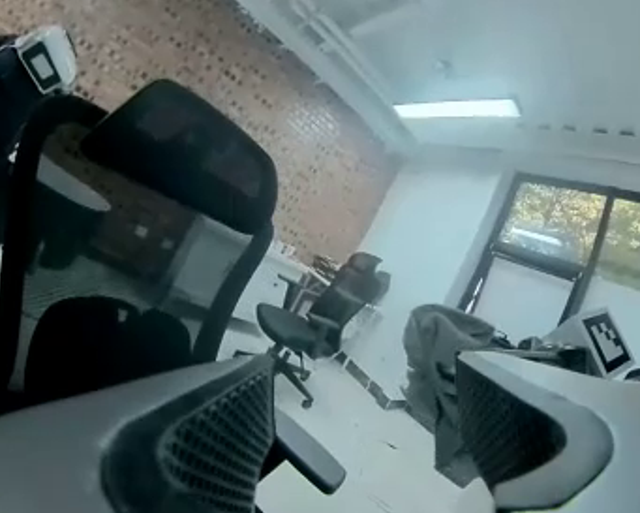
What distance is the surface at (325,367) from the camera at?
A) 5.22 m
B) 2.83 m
B)
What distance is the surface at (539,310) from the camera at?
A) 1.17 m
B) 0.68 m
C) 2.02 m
C)
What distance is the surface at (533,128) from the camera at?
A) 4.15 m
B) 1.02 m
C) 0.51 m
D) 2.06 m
D)
